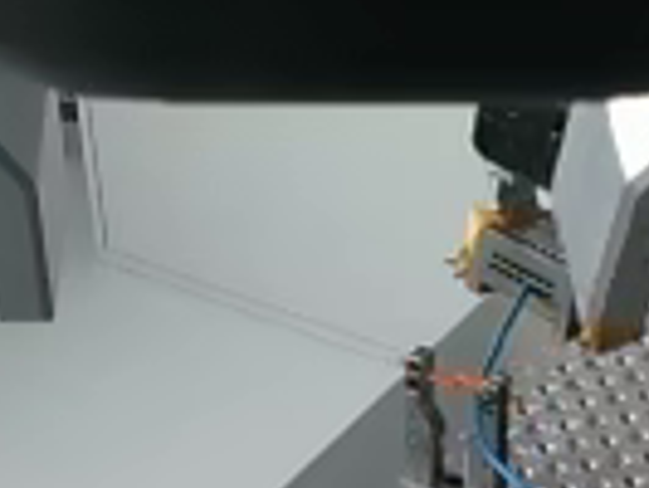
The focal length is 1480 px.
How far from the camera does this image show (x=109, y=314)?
2.023 metres

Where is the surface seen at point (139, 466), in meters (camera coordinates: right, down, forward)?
(-0.218, 0.261, 1.742)

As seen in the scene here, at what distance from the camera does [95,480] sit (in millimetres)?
1721

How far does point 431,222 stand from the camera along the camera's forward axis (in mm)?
1750

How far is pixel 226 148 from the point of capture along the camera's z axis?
189.6cm

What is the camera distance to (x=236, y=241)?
1.963 meters

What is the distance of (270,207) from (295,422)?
279mm

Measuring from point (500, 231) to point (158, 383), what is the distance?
1.369 meters

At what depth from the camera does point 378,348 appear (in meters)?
1.897

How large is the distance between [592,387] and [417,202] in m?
1.046

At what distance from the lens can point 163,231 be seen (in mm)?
2039

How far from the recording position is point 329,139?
70.44 inches

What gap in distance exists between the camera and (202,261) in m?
2.023

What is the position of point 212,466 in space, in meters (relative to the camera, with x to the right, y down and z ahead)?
(-0.132, 0.260, 1.739)

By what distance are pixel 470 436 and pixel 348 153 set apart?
1333mm

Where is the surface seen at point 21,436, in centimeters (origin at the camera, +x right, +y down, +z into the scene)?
(-36.9, 23.6, 179.6)
